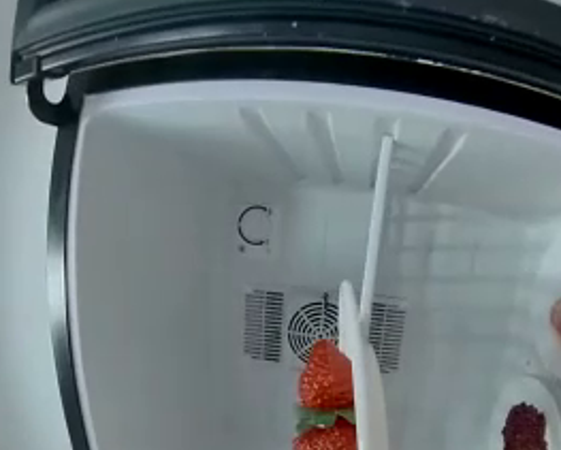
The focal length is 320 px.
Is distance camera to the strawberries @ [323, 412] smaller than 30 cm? Yes
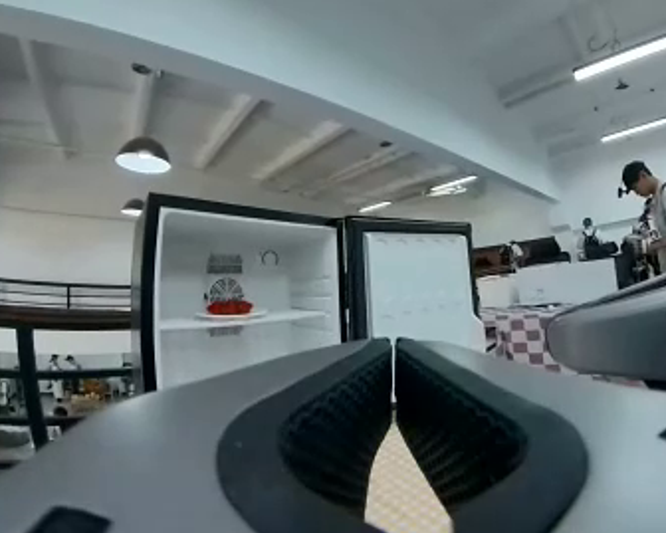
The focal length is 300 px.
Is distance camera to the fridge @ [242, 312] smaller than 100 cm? Yes
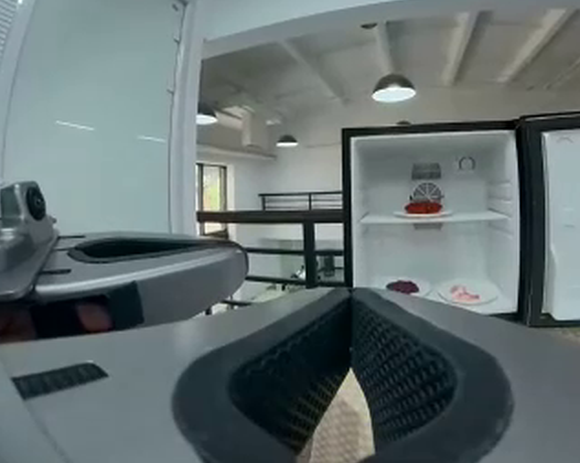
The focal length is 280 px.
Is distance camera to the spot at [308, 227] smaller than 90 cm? No
